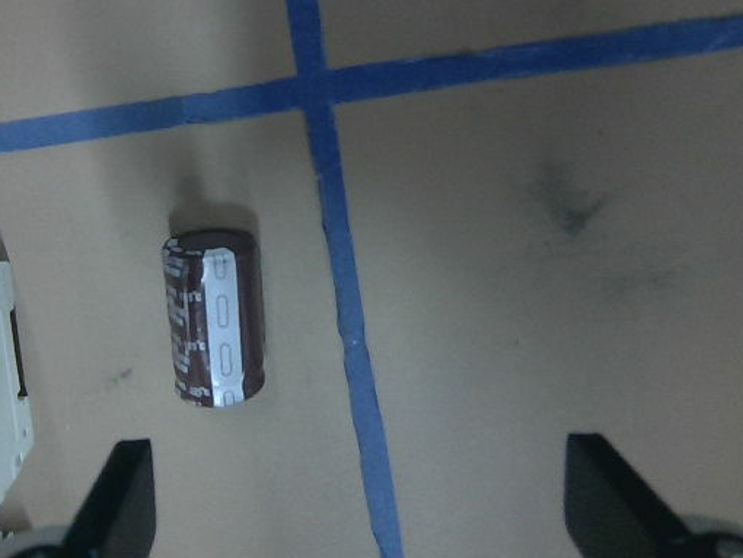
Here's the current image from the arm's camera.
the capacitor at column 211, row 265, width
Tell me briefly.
About 0.029 m, judging by the image.
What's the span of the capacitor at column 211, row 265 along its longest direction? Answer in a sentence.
It measures roughly 0.056 m.
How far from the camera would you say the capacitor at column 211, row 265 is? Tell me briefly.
Estimated at 0.204 m.
